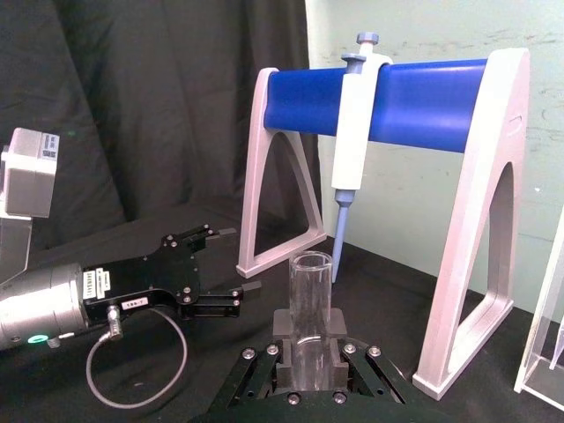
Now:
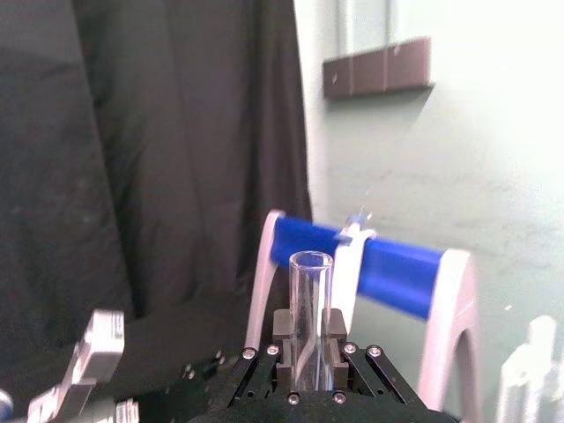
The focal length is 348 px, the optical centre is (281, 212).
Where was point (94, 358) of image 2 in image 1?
[12, 177]
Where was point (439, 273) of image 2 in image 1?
[483, 81]
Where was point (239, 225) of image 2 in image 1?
[233, 119]
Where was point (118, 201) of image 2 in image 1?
[89, 84]
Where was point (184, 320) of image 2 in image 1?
[178, 220]
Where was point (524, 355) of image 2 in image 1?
out of view
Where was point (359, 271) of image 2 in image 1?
[372, 112]
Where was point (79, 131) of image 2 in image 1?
out of view
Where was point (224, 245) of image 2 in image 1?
[217, 142]
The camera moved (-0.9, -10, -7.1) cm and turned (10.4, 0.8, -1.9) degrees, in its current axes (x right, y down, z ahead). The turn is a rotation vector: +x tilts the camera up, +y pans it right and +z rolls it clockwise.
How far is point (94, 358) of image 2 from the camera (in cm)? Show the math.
Match in image 1: (12, 177)
Lens distortion: small
With the camera's turn undone = (12, 177) rotated by (-10.4, -0.8, 1.9) degrees = (6, 231)
Shift in y = 231 - 358 = -127 px
Pixels from centre = 231 - 212 = 19 px
Depth = (focal length * move down - pixels from centre * move ahead) / shift = (348 * (-10) - 19 * (-7.1)) / (-127) = (-3480 - (-134.9)) / (-127) = -3345.1 / (-127) = 26.3 cm
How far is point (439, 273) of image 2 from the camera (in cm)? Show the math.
Match in image 1: (483, 81)
Lens distortion: small
With the camera's turn undone = (483, 81) rotated by (-10.4, -0.8, 1.9) degrees = (470, 156)
Shift in y = 156 - 273 = -117 px
Pixels from centre = 156 - 212 = -56 px
Depth = (focal length * move down - pixels from centre * move ahead) / shift = (348 * (-10) - (-56) * (-7.1)) / (-117) = (-3480 - 397.6) / (-117) = -3877.6 / (-117) = 33.1 cm
